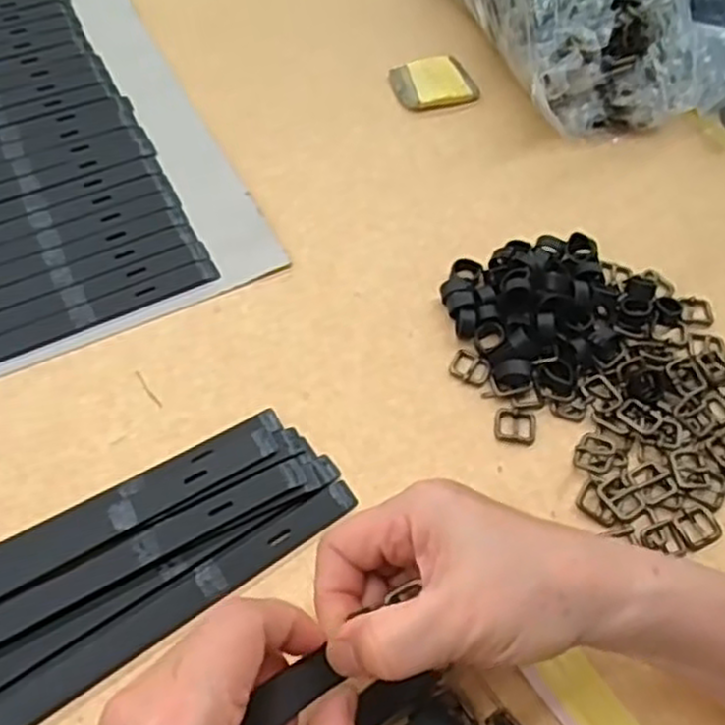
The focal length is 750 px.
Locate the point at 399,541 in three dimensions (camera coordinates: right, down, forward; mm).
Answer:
(15, 71, 298)

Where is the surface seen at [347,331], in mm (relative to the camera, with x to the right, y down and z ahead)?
(-9, -18, 439)

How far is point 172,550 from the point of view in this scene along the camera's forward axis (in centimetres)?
35.4

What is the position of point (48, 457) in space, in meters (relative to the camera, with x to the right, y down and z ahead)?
(-0.162, 0.049, 0.388)

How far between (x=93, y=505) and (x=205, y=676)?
157 mm

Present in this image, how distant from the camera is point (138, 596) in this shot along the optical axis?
0.349m

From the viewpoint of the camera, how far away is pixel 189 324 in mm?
434

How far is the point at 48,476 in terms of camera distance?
1.250 feet

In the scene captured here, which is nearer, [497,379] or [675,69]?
[497,379]

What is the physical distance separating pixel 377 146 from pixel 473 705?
0.358 m

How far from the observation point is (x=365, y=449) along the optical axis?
1.316 ft

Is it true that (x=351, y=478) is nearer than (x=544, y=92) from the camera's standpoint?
Yes

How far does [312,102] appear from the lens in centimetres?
54.1

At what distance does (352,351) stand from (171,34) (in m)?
0.310

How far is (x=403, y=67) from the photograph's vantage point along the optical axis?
1.838ft

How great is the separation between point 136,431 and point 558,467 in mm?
225

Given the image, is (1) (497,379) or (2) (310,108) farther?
(2) (310,108)

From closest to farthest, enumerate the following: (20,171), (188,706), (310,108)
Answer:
(188,706) → (20,171) → (310,108)

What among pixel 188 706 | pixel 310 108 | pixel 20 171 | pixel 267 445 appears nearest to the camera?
pixel 188 706

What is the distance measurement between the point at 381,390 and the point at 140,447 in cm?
13.3

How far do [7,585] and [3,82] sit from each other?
14.27 inches

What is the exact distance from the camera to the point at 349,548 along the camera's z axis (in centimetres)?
30.5

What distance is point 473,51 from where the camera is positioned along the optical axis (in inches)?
22.48
